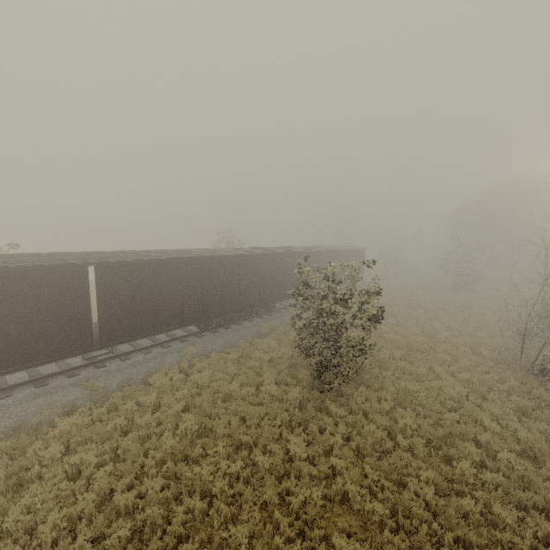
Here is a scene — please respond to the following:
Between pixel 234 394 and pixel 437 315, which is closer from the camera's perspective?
pixel 234 394

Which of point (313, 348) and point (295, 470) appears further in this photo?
point (313, 348)

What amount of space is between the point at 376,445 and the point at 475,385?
6.36m

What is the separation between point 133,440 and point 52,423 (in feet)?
10.8

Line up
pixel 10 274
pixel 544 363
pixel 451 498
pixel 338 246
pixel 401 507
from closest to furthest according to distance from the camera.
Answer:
pixel 401 507 → pixel 451 498 → pixel 10 274 → pixel 544 363 → pixel 338 246

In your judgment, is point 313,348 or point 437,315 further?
point 437,315

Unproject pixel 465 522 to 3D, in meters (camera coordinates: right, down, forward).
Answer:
(4.60, 6.00, 6.73)

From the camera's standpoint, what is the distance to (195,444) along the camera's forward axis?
8995mm

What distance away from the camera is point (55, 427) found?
9.40m

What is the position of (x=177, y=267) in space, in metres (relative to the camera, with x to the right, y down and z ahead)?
(-4.89, -0.37, 13.99)

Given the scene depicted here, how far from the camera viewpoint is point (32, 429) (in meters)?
9.15

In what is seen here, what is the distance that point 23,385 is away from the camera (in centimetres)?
1066

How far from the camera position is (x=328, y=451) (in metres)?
8.82

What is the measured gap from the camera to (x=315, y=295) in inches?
450

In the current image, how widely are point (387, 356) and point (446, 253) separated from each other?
33.2 meters

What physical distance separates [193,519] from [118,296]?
8.68 m

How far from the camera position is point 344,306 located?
10640mm

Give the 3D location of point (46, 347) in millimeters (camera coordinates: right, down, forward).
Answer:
(-8415, 2683, 10289)

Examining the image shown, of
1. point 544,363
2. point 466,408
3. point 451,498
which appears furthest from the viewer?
point 544,363
